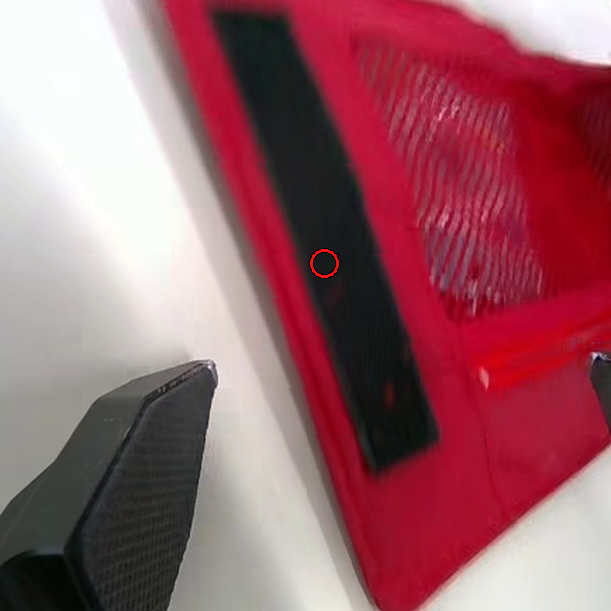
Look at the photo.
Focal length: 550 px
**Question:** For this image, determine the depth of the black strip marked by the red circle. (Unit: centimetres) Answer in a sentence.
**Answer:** The depth is 11.8 cm.

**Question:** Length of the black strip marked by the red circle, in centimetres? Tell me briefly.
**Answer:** around 10.7 cm

